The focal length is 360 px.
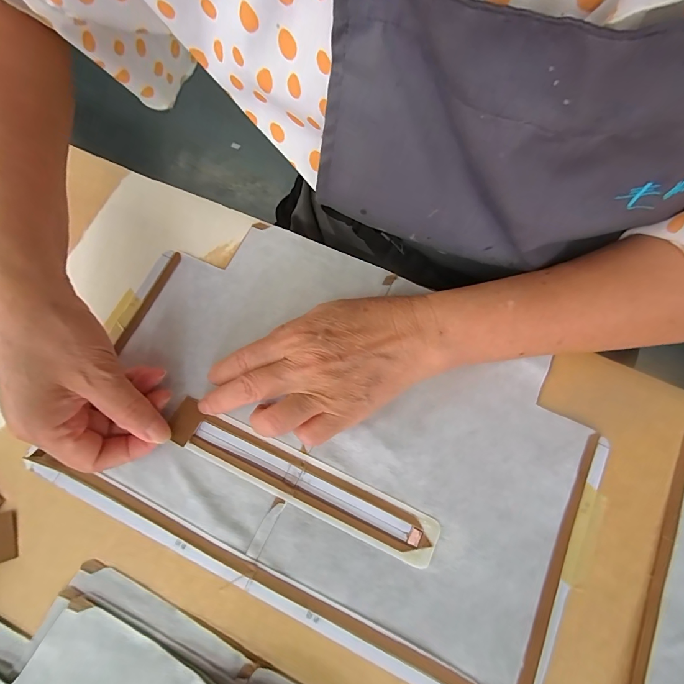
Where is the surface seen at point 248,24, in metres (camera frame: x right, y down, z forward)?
(-0.048, -0.165, 0.199)

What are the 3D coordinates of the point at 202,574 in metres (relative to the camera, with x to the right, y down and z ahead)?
(-0.091, 0.154, 0.238)

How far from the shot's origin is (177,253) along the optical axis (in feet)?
1.036

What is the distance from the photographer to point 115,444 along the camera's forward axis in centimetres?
24.6

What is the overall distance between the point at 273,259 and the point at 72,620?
27.7cm

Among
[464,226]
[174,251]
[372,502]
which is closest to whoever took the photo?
[464,226]

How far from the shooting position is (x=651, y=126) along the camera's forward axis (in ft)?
0.445

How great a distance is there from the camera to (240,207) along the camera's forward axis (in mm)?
1281

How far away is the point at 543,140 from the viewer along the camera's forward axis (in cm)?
15.3

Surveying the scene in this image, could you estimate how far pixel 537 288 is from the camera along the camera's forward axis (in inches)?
8.95

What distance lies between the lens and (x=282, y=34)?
199 millimetres

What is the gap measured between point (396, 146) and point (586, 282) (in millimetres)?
140

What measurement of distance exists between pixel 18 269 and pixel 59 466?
0.138 meters

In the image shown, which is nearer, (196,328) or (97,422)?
(97,422)

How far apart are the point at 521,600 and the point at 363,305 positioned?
212mm

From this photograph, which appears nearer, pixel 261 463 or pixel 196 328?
pixel 261 463

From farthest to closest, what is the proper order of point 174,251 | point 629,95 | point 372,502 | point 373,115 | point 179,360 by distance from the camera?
point 174,251 > point 179,360 > point 372,502 > point 373,115 > point 629,95

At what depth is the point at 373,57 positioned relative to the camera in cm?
18.0

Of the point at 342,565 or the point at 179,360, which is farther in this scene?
the point at 179,360

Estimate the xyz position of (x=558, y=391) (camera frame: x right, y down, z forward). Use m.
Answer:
(0.161, 0.037, 0.263)

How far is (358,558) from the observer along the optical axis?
0.232 meters

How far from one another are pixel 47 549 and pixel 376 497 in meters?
0.225

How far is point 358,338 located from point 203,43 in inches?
7.86
